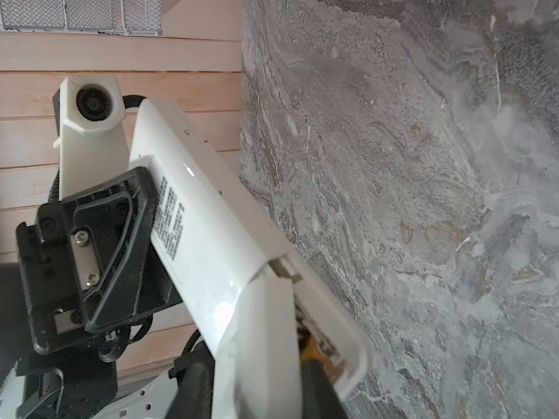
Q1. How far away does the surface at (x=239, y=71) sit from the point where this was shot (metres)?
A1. ~0.657 metres.

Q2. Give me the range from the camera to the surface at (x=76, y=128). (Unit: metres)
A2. ~0.214 metres.

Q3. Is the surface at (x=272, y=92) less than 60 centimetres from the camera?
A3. Yes.

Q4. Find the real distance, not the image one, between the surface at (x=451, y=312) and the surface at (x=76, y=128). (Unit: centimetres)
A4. ~26.5 centimetres.

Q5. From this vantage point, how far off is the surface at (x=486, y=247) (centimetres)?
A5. ~24.3 centimetres.

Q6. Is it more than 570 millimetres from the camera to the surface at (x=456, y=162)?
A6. No.

